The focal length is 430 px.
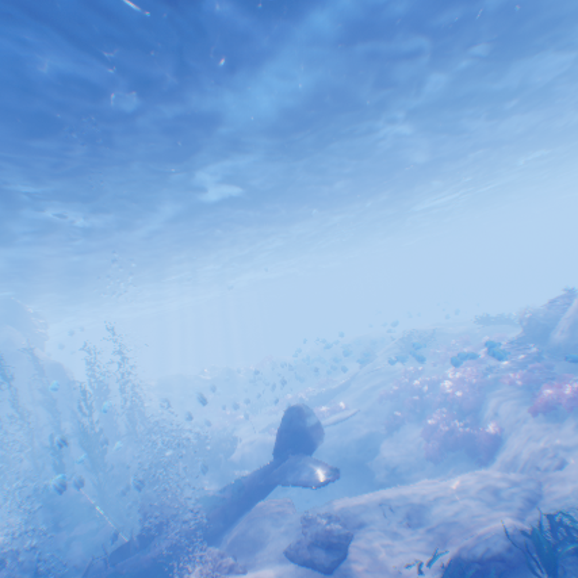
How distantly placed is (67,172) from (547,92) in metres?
19.6

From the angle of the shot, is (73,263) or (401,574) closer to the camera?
(401,574)

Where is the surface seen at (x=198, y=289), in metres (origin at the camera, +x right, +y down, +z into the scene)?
(-11.51, 0.34, 54.59)

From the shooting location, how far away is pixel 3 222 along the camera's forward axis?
671 inches

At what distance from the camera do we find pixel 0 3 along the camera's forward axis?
26.0ft

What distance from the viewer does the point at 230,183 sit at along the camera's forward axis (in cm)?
1996

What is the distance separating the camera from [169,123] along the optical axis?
1344 centimetres

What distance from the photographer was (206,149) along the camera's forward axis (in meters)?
15.9

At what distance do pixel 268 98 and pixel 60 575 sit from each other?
15273 millimetres

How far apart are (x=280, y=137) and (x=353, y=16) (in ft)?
19.3

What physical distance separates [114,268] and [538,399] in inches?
1044

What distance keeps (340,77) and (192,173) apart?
6832 millimetres

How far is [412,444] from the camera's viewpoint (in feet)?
61.5

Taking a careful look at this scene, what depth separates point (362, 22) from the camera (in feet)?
37.5

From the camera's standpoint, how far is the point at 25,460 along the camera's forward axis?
80.4 ft

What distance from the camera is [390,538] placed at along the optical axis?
33.1ft

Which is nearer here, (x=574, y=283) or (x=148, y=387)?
(x=148, y=387)

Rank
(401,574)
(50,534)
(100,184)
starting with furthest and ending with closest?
(100,184) > (50,534) > (401,574)

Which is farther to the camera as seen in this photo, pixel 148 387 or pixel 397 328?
pixel 397 328

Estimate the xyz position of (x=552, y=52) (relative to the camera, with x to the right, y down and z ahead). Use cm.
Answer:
(896, -790, 1619)

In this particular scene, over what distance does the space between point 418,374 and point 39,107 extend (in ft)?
71.7

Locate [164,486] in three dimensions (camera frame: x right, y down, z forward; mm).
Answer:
(-3988, 6347, 13022)

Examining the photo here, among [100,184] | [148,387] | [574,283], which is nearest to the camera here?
[100,184]
